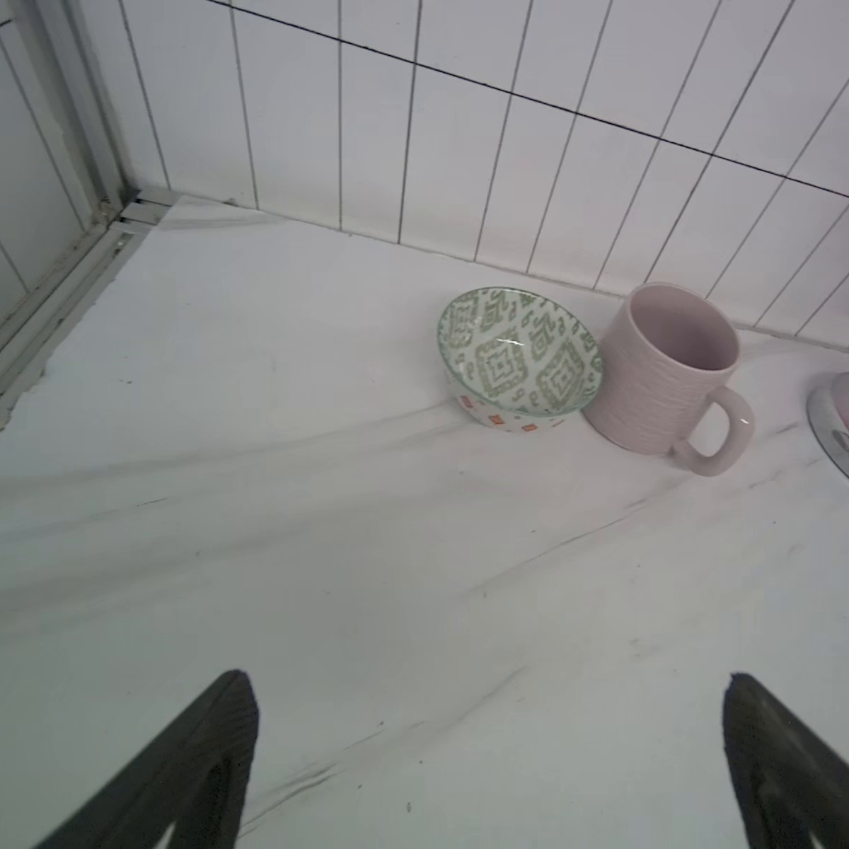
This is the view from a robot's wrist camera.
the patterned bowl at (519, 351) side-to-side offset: Right 20 mm.
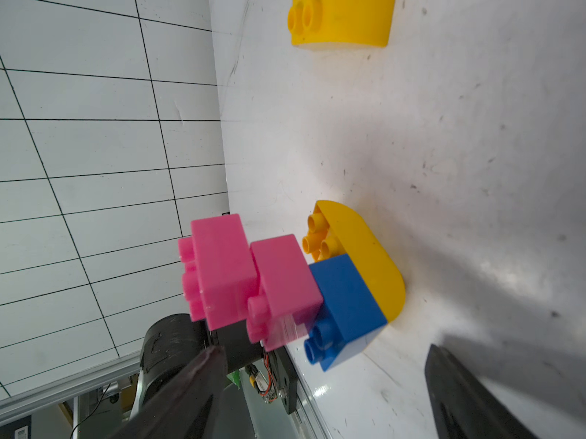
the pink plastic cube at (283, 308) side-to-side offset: Left 16 mm.
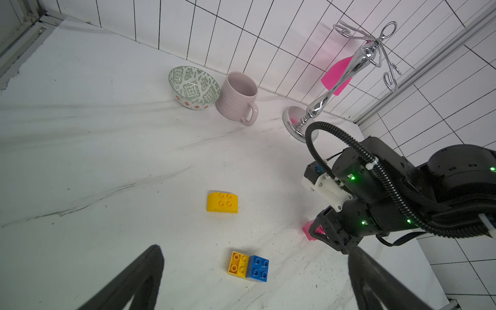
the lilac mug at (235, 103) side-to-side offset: Left 54 mm.
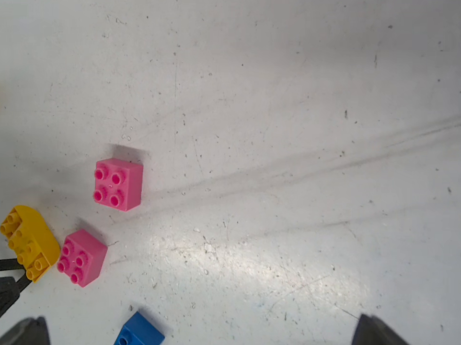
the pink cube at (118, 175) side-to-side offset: Left 62 mm.
